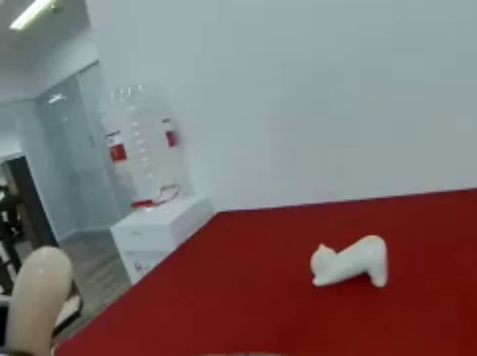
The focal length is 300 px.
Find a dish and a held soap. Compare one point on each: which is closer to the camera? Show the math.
Dish: pixel (353, 266), depth ≈ 57.3 cm
Held soap: pixel (40, 297), depth ≈ 13.0 cm
Compare the depths: 13.0 < 57.3
Closer to the camera: held soap
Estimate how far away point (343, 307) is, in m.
0.518
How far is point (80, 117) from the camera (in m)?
3.589
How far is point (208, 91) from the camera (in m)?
1.049
